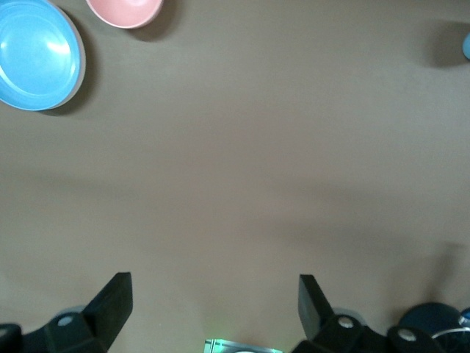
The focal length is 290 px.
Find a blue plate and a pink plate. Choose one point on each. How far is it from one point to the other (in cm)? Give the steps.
Blue plate: at (41, 45), depth ≈ 52.7 cm
Pink plate: at (123, 14), depth ≈ 50.6 cm
Difference in the image plane ≈ 16.8 cm
Depth difference = 52.7 - 50.6 = 2.1 cm
Total distance = sqrt(difference in the image plane^2 + depth difference^2) = sqrt(16.8^2 + 2.1^2) = 16.9 cm
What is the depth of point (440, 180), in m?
0.570
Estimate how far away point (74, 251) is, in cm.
64.9
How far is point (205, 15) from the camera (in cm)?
51.5
